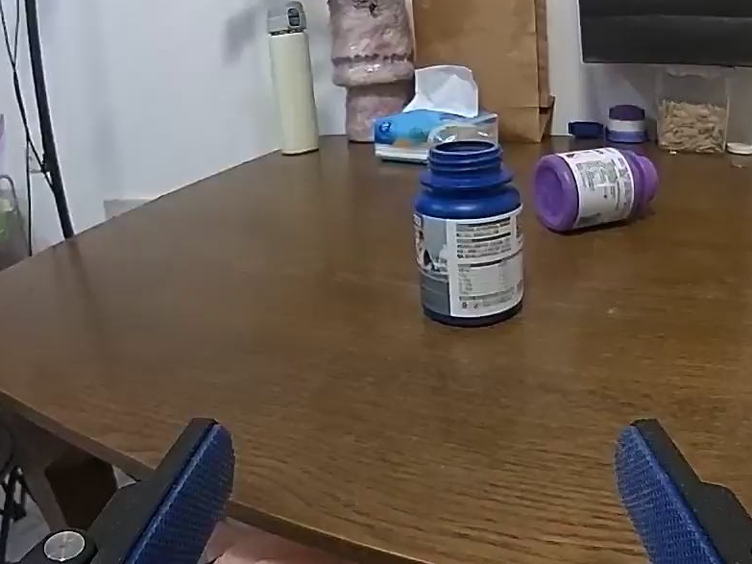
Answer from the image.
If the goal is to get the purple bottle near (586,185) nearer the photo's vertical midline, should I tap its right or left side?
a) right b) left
a) right
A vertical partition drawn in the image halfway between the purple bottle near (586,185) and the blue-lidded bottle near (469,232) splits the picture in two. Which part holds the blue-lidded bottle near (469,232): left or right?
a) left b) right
a) left
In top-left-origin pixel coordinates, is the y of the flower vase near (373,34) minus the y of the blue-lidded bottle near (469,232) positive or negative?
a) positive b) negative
b) negative
